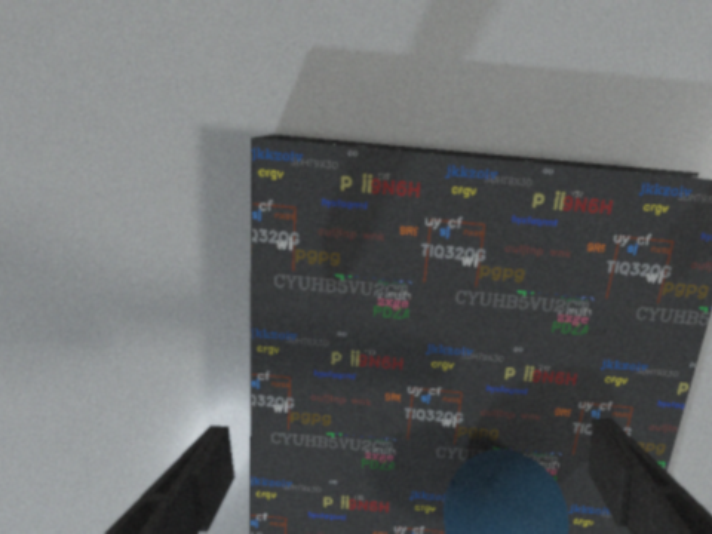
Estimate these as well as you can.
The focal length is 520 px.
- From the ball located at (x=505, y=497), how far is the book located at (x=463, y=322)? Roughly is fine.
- 58 millimetres
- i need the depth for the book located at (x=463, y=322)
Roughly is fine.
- Depth: 182 millimetres.
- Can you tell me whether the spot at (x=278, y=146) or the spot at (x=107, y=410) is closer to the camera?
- I'd say the spot at (x=278, y=146).
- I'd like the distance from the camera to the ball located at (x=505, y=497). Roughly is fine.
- Somewhere near 161 millimetres.
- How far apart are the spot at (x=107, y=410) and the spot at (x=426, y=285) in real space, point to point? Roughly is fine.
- I get 160 millimetres.
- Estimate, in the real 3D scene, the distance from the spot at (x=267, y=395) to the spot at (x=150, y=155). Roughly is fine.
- 102 millimetres
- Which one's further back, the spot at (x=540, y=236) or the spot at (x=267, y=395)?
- The farther one is the spot at (x=267, y=395).
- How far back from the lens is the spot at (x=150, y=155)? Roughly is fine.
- Approximately 207 millimetres.
